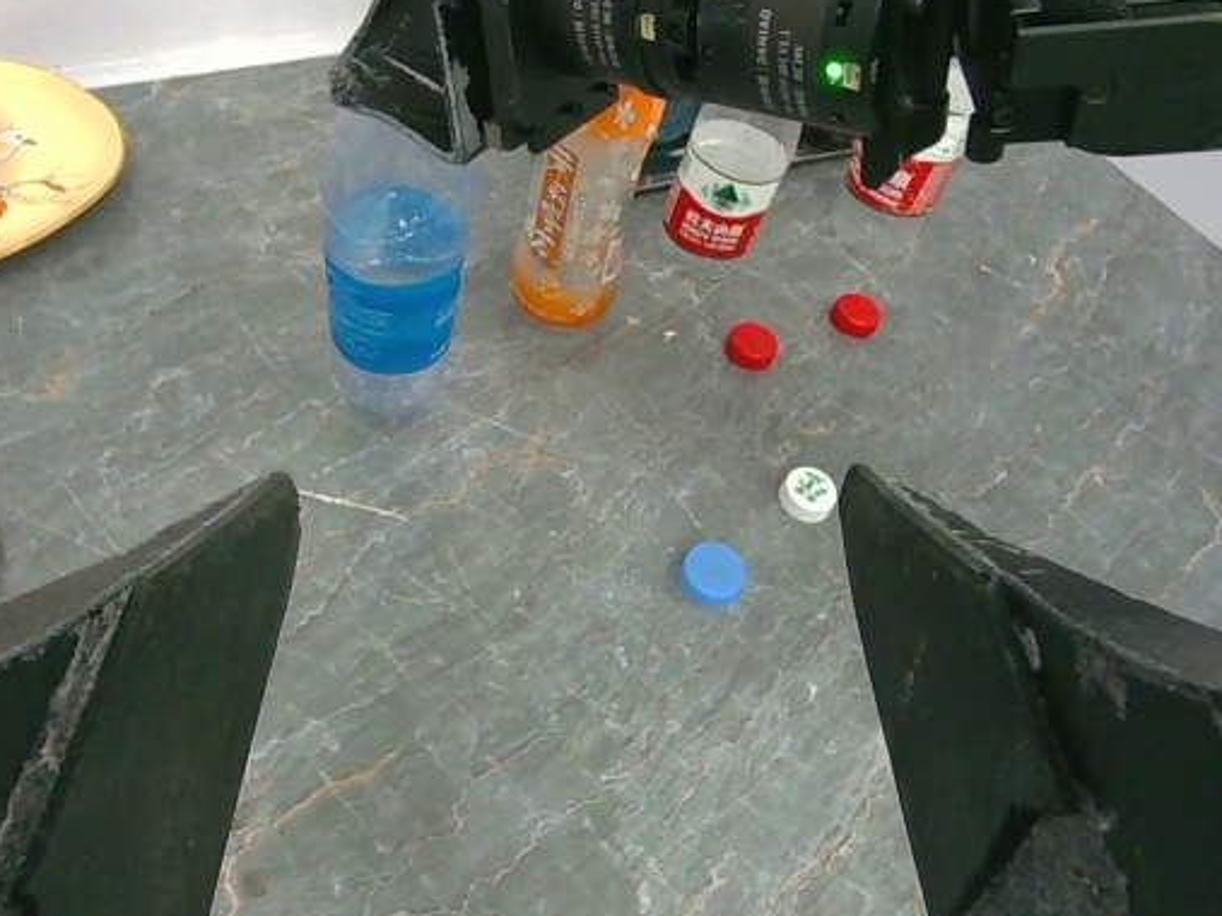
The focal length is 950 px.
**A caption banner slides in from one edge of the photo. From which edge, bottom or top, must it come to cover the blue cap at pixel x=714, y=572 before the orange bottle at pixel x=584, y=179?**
bottom

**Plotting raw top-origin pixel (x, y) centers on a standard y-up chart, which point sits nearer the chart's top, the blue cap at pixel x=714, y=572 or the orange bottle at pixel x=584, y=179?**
the blue cap

